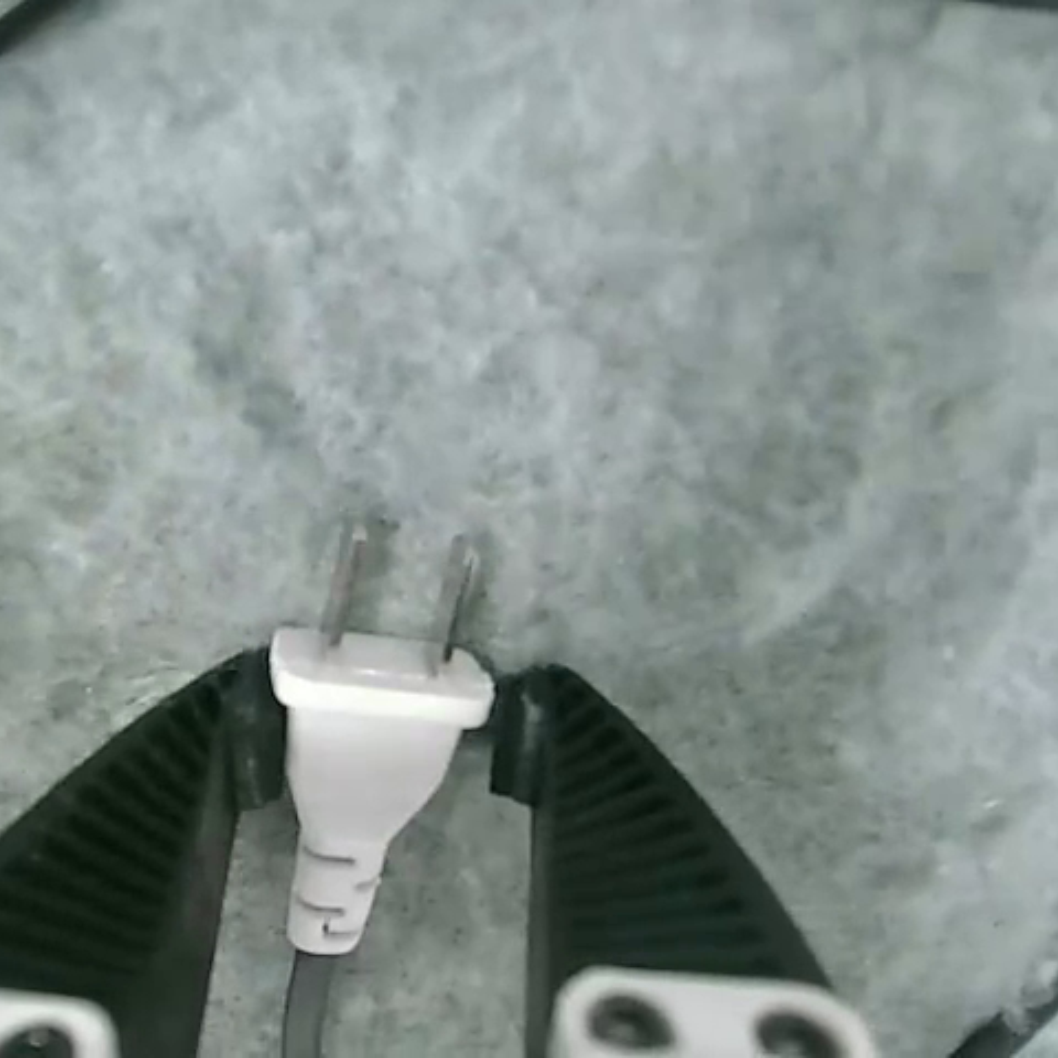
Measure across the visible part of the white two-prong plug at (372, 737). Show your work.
Physical size ≈ 2.0 cm
Edges: (286, 744), (464, 731)
Size in pixels = √((464 - 286)² + (744 - 731)²) = 178 px
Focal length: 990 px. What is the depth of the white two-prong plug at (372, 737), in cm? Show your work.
Depth = focal length × physical size / size in pixels = 990 × 2.0 / 178 = 11.1 cm
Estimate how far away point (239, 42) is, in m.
0.094
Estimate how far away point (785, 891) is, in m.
0.144
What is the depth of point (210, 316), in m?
0.103
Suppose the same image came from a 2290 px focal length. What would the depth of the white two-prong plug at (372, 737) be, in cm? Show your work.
Depth = focal length × physical size / size in pixels = 2290 × 2.0 / 178 = 25.7 cm
